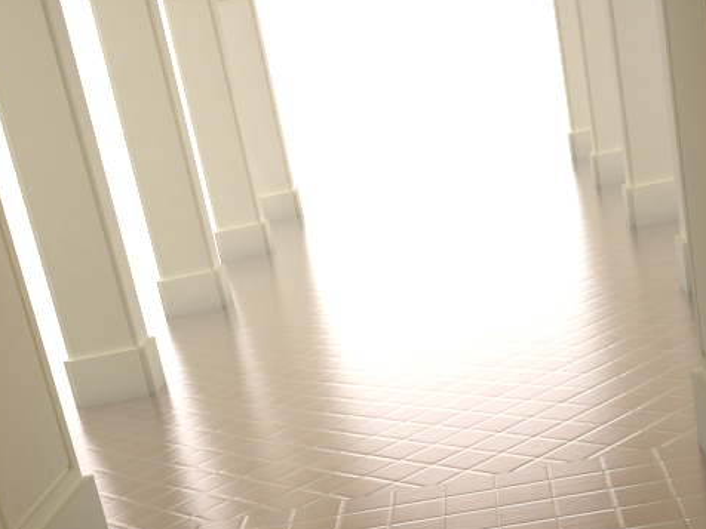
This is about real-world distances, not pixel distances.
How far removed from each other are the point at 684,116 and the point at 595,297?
5076 mm

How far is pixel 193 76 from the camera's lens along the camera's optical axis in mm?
18663

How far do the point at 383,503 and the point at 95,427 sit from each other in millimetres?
4014

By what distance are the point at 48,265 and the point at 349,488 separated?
4.60 meters

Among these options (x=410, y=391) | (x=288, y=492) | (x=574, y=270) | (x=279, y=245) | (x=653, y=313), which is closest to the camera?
(x=288, y=492)

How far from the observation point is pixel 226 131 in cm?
1876

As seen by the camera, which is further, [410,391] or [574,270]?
[574,270]

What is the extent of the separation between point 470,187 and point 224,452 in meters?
13.0

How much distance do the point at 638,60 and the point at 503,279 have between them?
2912 millimetres

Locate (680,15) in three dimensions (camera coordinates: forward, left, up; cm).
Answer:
(642, -151, 112)

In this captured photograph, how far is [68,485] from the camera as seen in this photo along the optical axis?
734cm

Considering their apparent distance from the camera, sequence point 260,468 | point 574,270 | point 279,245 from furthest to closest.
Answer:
1. point 279,245
2. point 574,270
3. point 260,468

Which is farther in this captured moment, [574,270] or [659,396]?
[574,270]

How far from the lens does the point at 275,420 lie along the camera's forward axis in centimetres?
970

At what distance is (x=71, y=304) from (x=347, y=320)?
2816mm

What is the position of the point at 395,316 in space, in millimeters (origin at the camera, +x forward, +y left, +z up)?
(12609, -403, -495)

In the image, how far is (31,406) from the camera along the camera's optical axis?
7067 mm

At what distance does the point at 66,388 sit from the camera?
12.5 m

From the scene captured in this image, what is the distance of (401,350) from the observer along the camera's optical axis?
36.5 ft

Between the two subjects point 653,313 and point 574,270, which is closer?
point 653,313

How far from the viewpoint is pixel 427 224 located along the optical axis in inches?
724

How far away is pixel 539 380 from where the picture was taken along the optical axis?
9.30m

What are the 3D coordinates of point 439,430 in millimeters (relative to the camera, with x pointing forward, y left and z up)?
(8561, -574, -1079)
